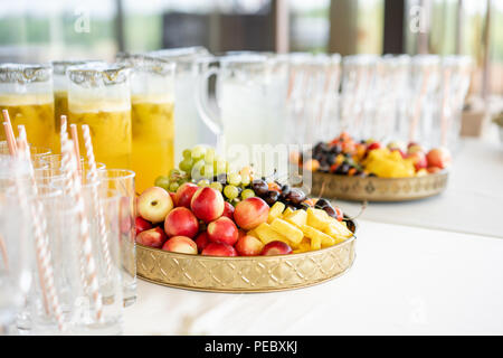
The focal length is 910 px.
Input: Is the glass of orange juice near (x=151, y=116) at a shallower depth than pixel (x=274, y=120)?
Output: Yes.
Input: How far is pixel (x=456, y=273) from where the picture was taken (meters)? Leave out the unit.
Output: 1.29
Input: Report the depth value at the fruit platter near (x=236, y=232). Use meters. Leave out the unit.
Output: 1.21
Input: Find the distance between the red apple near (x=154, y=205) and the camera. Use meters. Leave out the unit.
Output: 1.25
